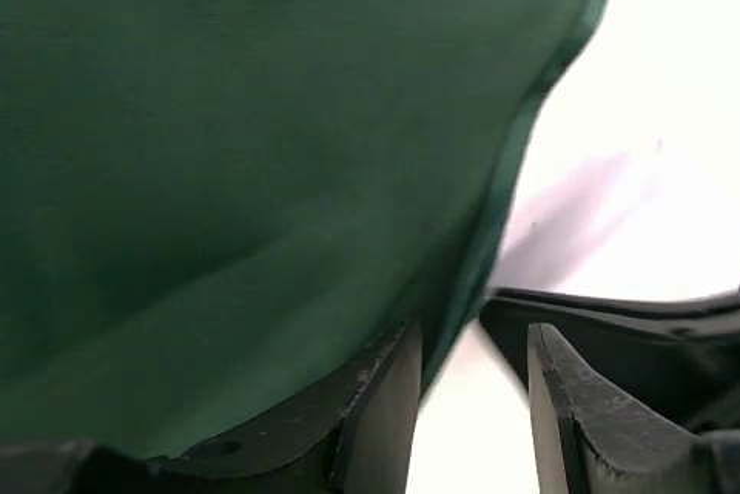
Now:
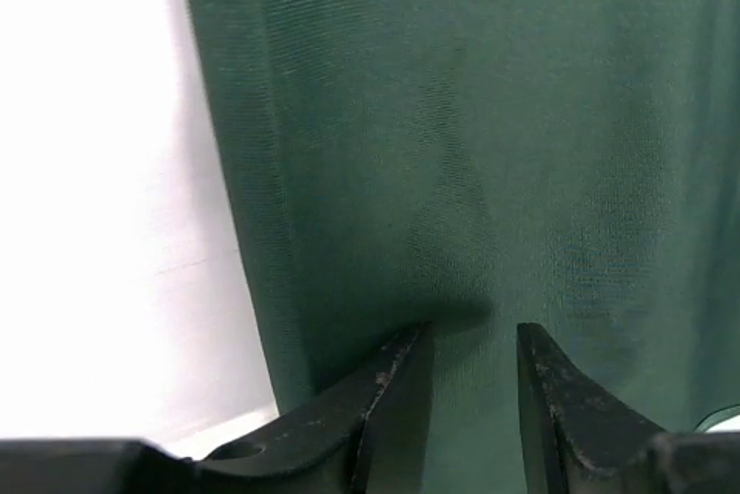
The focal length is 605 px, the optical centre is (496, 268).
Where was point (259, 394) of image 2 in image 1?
out of view
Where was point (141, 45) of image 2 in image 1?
out of view
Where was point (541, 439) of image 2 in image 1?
on the gripper
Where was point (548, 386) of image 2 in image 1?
on the gripper
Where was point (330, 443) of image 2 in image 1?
on the gripper
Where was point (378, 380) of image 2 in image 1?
on the gripper
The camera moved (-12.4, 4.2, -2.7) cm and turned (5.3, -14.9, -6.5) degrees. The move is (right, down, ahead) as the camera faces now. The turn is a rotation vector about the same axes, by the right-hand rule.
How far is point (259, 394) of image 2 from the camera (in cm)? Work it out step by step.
Match in image 1: out of view, so can't triangulate
Estimated depth ≈ 13.6 cm
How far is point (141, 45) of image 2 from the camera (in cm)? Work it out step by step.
Match in image 1: out of view, so can't triangulate
Estimated depth ≈ 9.4 cm
